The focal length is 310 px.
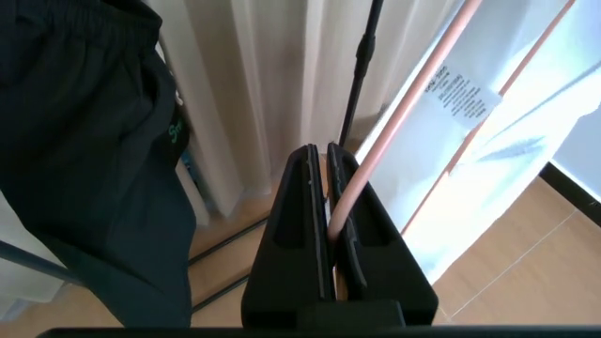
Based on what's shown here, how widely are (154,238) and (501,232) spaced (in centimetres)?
135.1

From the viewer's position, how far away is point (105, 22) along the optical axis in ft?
0.911

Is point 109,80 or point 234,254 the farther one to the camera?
point 234,254

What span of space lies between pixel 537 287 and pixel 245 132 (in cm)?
121.4

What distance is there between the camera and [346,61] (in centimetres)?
92.5

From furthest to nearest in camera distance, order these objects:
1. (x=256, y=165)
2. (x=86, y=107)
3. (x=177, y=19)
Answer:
(x=256, y=165) → (x=177, y=19) → (x=86, y=107)

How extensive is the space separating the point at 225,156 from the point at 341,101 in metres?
0.449

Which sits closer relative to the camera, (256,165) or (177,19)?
(177,19)

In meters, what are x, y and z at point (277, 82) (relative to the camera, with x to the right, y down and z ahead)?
(-0.062, -0.247, 0.869)

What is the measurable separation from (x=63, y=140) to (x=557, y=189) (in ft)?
5.558

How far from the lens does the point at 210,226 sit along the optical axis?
1.257 m

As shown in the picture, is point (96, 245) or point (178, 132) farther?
point (178, 132)

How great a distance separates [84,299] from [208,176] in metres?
0.713

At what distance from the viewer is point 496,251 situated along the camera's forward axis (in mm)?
1216

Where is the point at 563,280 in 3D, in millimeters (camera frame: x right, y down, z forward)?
(1001, 422, 1147)

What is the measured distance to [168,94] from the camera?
0.340 m

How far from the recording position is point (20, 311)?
112.3 cm

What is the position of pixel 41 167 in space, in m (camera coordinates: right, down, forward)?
(-0.187, -0.001, 0.219)

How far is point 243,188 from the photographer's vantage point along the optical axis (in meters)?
1.265

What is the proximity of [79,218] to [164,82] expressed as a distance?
16.3 cm

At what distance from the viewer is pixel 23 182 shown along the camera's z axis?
209 mm

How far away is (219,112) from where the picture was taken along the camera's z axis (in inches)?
34.43

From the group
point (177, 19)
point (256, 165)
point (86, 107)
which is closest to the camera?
point (86, 107)
